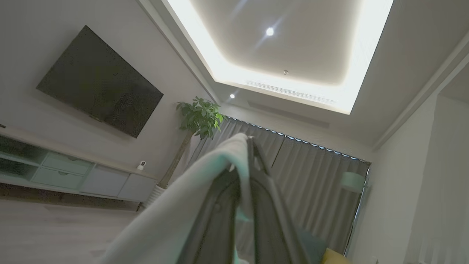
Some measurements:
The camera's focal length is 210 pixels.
<question>Distance of the leafy plant at <199, 116> from the lens? (Unit: feet) Tell me briefly.</question>
<answer>Depth: 11.4 ft.</answer>
<question>Is the wall-mounted TV at <99, 82>'s width bigger than 3.8 ft? Reply YES or NO.</question>
<answer>NO</answer>
<question>How much length does the wall-mounted TV at <99, 82> have? (Unit: feet) Tell me briefly.</question>
<answer>Looks like 3.9 ft.</answer>
